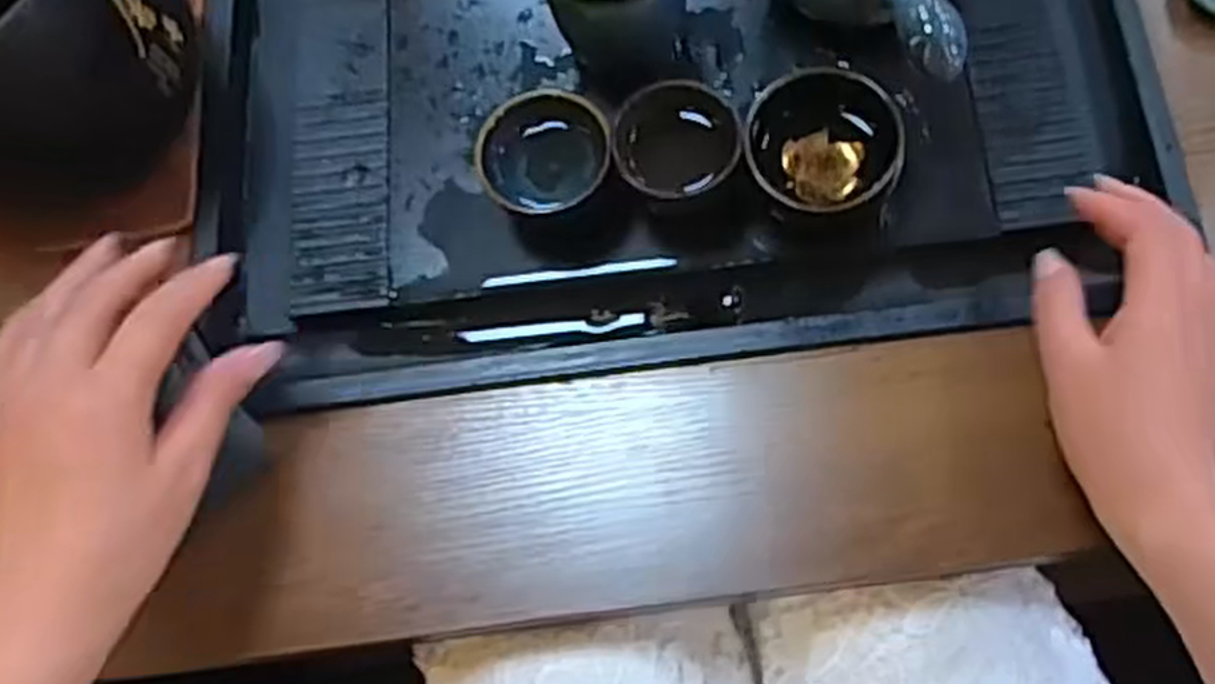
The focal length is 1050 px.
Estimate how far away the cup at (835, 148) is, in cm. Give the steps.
Edge pixels: (743, 149), (907, 149)
Physical size: about 7.8 cm
Apparent size = 907 - 743 = 164 px
Depth = focal length * physical size / apparent size = 1050 * 7.8 / 164 = 49.9 cm
